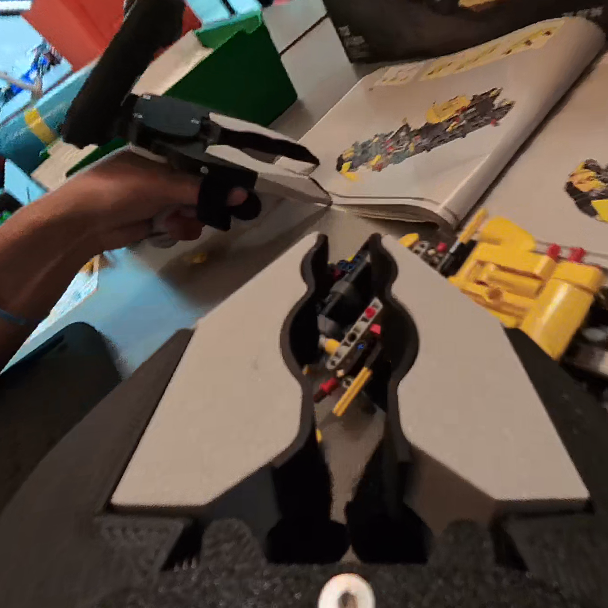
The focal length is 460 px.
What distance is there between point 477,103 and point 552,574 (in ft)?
1.094

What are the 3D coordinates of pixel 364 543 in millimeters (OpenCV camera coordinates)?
(26, 99, 193)

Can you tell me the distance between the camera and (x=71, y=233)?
0.369 m

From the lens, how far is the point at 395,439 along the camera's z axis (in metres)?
0.072

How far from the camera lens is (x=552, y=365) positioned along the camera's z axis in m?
0.081

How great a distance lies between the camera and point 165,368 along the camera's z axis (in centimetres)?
9.0

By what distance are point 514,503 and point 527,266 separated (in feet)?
0.358

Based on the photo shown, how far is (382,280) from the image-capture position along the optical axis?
0.121m

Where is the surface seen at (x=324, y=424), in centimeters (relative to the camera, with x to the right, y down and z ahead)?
(1.2, 6.2, 24.2)

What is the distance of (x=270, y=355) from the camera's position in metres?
0.090

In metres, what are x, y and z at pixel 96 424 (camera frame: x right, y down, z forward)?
(-0.033, 0.019, 0.080)

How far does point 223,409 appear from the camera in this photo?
80 millimetres

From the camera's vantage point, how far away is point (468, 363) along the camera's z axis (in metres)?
0.084

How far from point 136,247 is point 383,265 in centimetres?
46.8

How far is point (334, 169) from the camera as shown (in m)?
0.404
